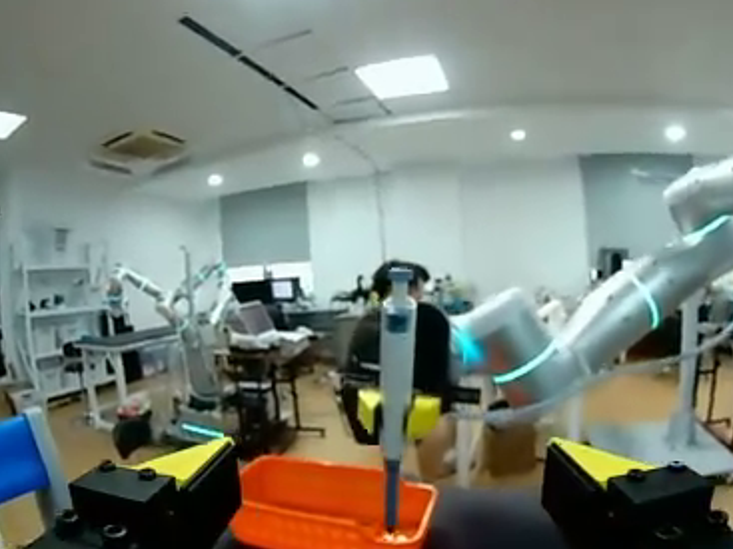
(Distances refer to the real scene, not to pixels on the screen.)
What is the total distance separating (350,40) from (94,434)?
352.5 centimetres

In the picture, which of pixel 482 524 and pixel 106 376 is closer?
pixel 482 524

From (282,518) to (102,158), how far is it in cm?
464.6

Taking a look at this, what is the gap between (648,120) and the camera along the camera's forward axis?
337.3 cm

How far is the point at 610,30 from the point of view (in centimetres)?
210.5

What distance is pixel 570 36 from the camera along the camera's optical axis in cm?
227.9

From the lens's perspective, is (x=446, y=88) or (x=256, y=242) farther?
(x=256, y=242)

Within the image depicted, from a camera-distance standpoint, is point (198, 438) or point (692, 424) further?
point (198, 438)

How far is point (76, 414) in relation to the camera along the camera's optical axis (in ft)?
10.47

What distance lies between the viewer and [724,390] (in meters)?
2.63

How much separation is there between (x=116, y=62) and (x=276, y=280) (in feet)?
13.40

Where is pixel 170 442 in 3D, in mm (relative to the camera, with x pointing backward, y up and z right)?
(-2718, -1217, -1457)

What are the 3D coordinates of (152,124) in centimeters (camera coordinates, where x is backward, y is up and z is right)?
(-333.3, 136.6, -194.5)

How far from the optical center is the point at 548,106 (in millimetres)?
3326

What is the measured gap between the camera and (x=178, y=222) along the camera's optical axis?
19.186ft

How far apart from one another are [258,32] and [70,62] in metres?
1.28

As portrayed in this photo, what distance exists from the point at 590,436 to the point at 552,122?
3.00m

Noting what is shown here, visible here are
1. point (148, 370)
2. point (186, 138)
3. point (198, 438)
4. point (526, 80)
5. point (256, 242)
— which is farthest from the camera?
point (256, 242)

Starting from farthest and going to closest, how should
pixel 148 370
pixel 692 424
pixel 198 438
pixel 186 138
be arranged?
1. pixel 148 370
2. pixel 186 138
3. pixel 198 438
4. pixel 692 424

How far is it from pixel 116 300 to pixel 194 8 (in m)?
2.02

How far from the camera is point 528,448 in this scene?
2141 mm

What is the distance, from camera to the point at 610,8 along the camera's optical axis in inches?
72.97

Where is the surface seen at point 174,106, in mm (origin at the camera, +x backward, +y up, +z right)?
(-3062, 1392, -1593)
